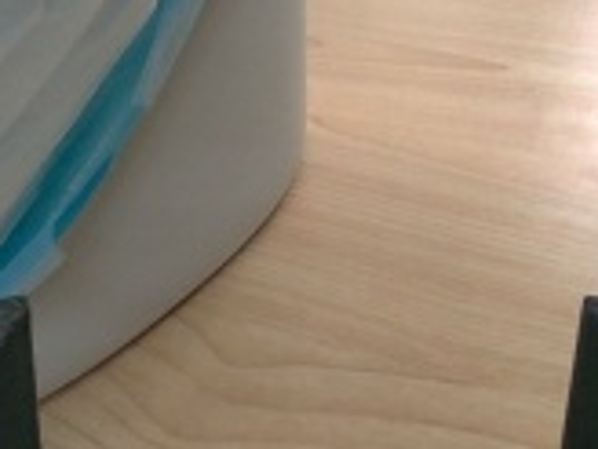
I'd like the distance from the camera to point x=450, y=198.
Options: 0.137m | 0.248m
0.248m
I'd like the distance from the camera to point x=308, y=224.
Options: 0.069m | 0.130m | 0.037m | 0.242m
0.242m
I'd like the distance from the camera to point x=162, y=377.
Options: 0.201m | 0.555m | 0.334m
0.201m
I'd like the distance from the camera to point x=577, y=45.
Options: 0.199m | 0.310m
0.310m
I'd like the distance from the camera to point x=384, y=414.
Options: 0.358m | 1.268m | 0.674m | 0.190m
0.190m
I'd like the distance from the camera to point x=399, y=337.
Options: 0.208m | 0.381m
0.208m
